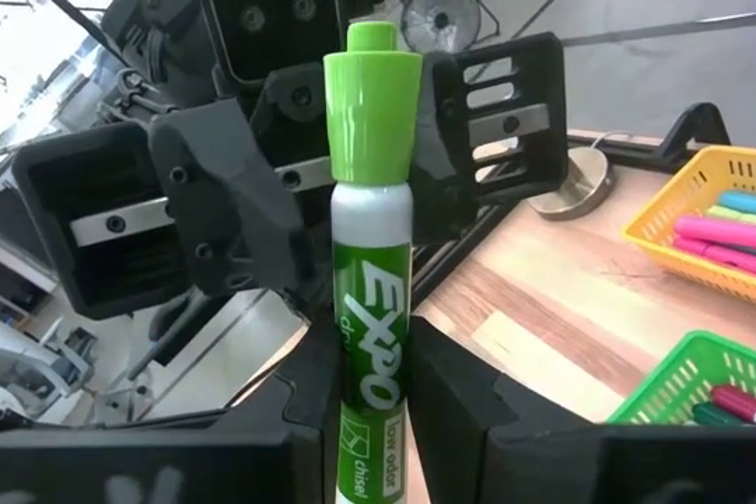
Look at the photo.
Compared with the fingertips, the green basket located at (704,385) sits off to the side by 25 centimeters right.
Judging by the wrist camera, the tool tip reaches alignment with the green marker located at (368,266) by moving up.
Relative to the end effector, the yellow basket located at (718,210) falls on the right.
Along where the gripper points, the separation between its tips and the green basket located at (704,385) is 17 centimeters.
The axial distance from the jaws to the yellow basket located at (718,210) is 28 centimeters.
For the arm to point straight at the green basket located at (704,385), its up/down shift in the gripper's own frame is 14 centimeters down.
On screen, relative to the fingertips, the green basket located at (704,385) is lower.
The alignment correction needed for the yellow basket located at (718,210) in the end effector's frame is 33 centimeters right and 5 centimeters down.
